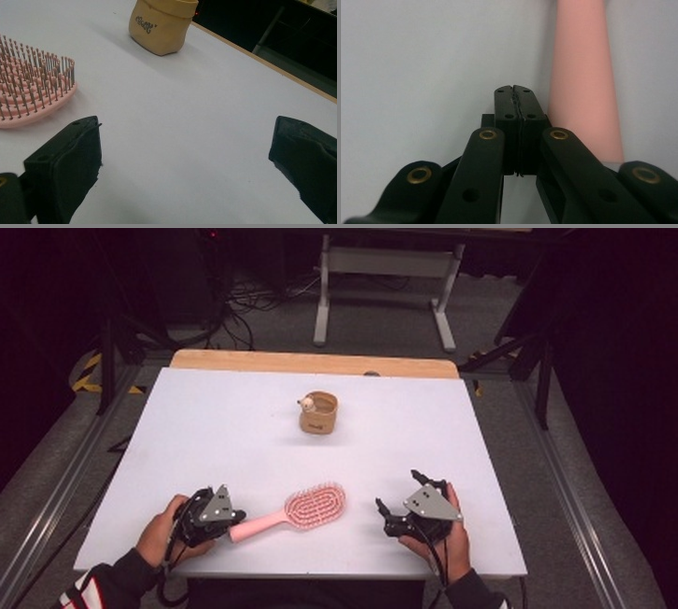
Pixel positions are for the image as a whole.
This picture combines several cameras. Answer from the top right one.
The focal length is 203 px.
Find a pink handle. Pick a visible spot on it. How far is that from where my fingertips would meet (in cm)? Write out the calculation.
Where the fingertips would meet: pixel (516, 123), depth ≈ 11.2 cm
Pink handle: pixel (582, 84), depth ≈ 9.0 cm
Ahead = object depth - fingertip depth = 9.0 - 11.2 = -2.2 cm
Right of the fingertips ≈ 2.7 cm
Down from the fingertips ≈ -1.9 cm
Total distance = √(ahead² + right² + down²) = √((-2.2)² + 2.7² + (-1.9)²) = 4.0 cm
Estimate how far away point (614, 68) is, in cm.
11.0
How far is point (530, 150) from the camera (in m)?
0.08
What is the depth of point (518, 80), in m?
0.12
